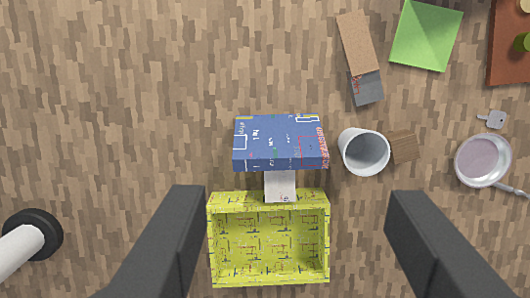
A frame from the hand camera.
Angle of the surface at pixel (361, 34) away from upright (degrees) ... 75
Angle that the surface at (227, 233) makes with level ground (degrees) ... 0
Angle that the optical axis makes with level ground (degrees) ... 76
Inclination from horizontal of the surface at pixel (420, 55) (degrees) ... 0
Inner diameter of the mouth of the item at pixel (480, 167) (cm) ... 9
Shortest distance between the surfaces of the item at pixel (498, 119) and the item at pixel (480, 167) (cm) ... 1
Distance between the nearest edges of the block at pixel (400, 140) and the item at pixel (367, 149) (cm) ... 2
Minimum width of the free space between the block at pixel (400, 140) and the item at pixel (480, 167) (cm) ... 7
